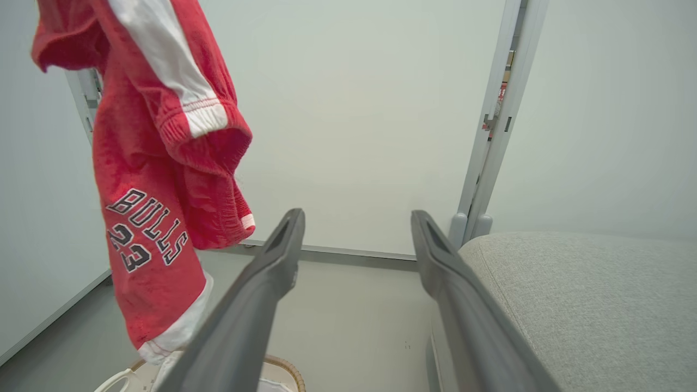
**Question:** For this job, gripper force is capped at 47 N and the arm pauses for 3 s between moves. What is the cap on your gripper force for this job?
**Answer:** The gripper force is capped at 47 N.

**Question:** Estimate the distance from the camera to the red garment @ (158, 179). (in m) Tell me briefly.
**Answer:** I'd estimate 0.195 metres.

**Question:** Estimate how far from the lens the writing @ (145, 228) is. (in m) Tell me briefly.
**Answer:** The writing @ (145, 228) sits about 0.191 metres away.

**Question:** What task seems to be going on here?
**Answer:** Clothing appears to be getting moved into or out of a basket.

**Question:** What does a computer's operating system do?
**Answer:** It manages the computer's hardware and lets other programs run on it.

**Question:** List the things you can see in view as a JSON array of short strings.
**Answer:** ["red and white garment", "two grey gripper fingers", "basket", "white wall panels", "grey upright posts", "grey upholstered surface", "grey floor"]

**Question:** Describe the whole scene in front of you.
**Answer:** A red garment with white trim and black lettering hangs on the left, above a basket at the bottom of the view. My two grey gripper fingers reach in from the bottom, with a light grey upholstered surface on the right. Behind them are a grey floor and plain white panels with upright posts between them.

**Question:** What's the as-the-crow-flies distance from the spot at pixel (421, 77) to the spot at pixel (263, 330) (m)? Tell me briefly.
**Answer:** About 0.647 metres apart.

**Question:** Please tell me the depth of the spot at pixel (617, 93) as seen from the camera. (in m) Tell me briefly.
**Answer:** I'd say 0.570 metres.

